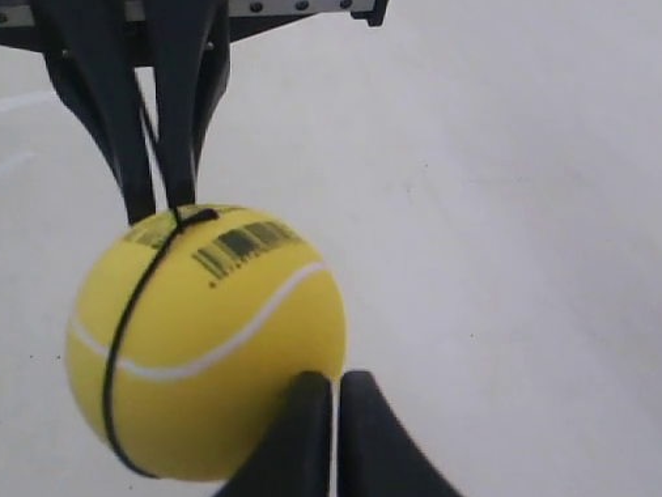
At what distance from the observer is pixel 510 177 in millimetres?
394

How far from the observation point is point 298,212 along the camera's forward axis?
384mm

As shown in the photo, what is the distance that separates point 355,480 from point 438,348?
9.00 inches

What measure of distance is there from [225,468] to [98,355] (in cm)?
3.0

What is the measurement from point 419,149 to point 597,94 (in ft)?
0.461

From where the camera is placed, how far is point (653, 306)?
0.314 m

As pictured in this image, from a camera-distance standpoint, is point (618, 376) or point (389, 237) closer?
point (618, 376)

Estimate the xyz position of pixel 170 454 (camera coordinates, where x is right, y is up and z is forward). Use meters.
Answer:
(-0.027, -0.035, 0.110)

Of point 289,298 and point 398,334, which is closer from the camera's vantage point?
point 289,298

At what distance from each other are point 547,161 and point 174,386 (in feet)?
1.134

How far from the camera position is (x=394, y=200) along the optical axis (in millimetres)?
386

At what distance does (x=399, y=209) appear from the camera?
0.379 metres

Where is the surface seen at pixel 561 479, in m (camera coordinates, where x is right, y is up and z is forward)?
(0.091, -0.091, 0.256)

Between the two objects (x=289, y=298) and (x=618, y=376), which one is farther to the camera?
(x=618, y=376)

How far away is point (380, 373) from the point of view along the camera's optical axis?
0.975 ft

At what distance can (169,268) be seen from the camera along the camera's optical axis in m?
0.112

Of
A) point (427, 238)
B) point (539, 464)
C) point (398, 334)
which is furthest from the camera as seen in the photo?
point (427, 238)

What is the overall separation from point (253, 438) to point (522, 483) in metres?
0.177

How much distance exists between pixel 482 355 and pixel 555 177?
145 millimetres

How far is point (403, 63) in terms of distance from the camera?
0.504 m

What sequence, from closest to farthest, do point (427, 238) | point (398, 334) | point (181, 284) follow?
point (181, 284) → point (398, 334) → point (427, 238)

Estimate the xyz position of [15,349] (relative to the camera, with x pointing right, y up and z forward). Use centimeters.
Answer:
(-15.6, -5.0, 32.4)

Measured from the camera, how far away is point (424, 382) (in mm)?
292
